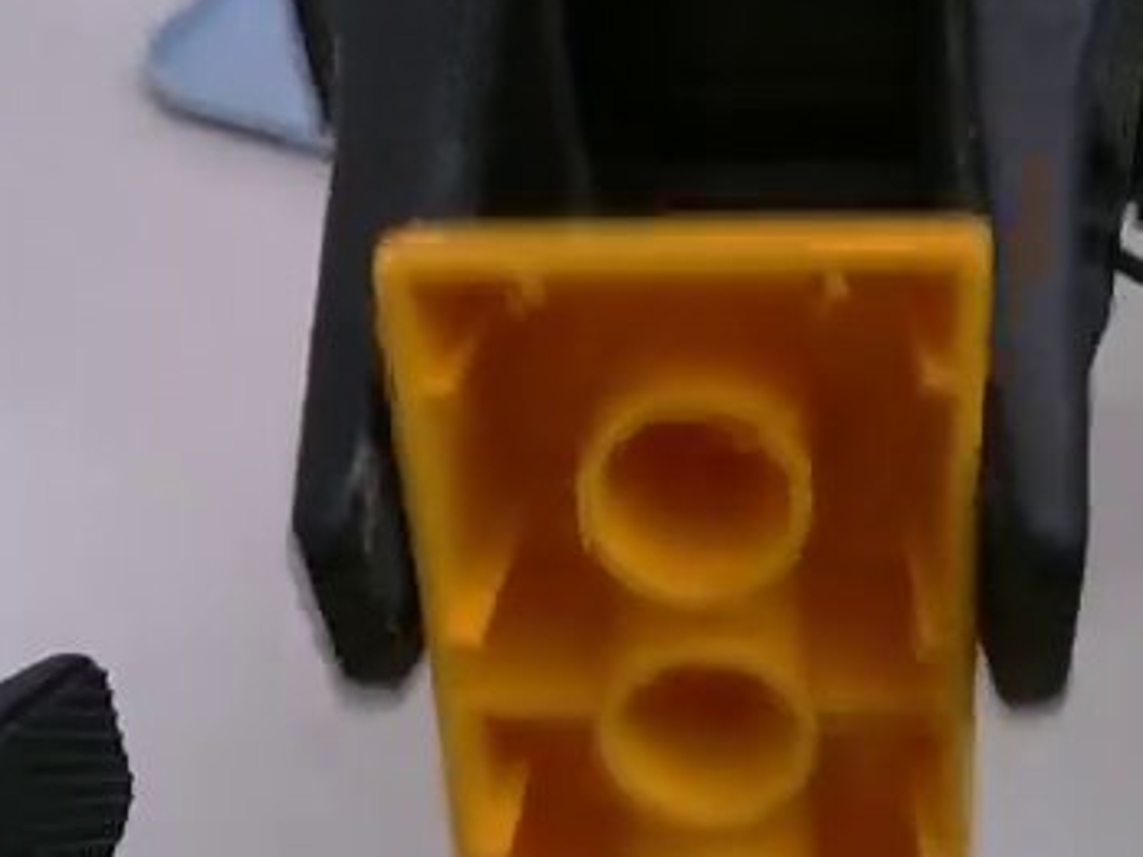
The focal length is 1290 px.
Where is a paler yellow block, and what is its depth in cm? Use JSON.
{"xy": [688, 438], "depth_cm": 7.3}
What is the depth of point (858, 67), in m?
0.124
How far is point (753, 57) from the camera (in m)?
0.124
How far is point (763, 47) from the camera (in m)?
0.123
